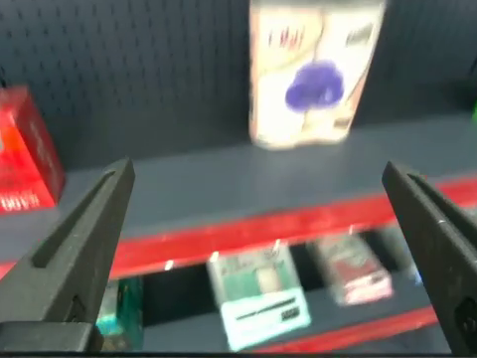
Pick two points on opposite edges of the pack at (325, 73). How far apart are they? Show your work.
True size ≈ 14.9 cm
Opposite edges: (252, 73), (366, 74)
Apparent size = √((366 − 252)² + (74 − 73)²) = 114 px
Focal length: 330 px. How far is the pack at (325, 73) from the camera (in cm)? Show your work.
Distance from the camera = focal length × true size / apparent size = 330 × 14.9 / 114 = 43.1 cm
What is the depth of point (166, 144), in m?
0.490
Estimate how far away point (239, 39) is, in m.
0.551
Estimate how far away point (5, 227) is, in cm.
37.5
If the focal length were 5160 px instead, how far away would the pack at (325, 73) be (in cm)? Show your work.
Distance from the camera = focal length × true size / apparent size = 5160 × 14.9 / 114 = 674.4 cm
